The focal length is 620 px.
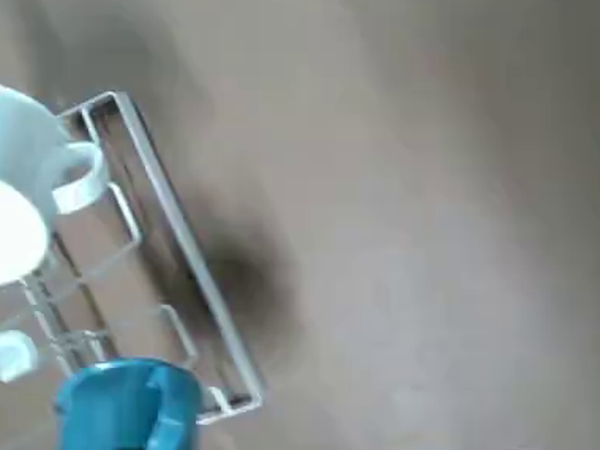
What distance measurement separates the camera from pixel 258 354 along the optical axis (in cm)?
42.9

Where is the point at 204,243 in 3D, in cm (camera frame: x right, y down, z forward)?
(-6.4, 1.3, 42.4)

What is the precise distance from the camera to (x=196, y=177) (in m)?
0.417

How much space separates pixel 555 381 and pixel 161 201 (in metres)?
0.286

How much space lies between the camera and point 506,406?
386 mm

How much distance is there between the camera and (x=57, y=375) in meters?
0.477

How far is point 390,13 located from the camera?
1.195 feet

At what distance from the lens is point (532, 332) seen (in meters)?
0.372

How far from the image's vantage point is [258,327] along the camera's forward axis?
425 mm

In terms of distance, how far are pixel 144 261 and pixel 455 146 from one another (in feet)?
0.744

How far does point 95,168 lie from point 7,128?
40mm

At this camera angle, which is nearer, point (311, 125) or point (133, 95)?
point (311, 125)

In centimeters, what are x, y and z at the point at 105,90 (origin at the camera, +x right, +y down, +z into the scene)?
(-12.7, -8.8, 42.4)

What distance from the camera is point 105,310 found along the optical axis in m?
0.455

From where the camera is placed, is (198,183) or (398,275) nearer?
(398,275)

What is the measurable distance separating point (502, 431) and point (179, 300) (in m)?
0.239

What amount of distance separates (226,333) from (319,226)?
10.4 cm

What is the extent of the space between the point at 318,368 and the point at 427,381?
75mm

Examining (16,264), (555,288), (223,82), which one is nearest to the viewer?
(16,264)

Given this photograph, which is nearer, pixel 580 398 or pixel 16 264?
pixel 16 264

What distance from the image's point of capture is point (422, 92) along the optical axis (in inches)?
14.44

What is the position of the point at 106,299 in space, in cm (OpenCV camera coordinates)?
(-13.8, 5.4, 45.3)

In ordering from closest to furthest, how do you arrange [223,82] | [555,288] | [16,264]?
[16,264] < [555,288] < [223,82]
